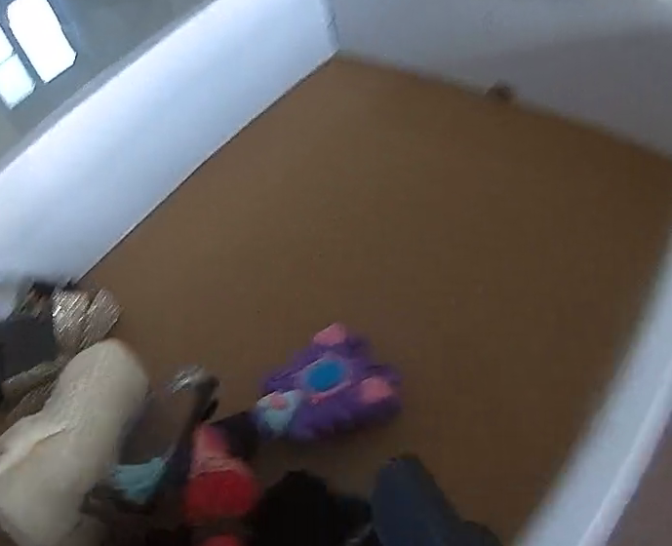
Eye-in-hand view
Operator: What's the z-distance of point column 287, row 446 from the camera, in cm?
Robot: 24.4 cm
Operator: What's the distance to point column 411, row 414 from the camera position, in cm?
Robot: 24.5 cm
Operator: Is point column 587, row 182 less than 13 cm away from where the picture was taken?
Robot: no
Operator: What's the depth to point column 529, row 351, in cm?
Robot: 25.2 cm
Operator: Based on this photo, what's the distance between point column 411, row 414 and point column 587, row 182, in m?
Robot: 0.165 m
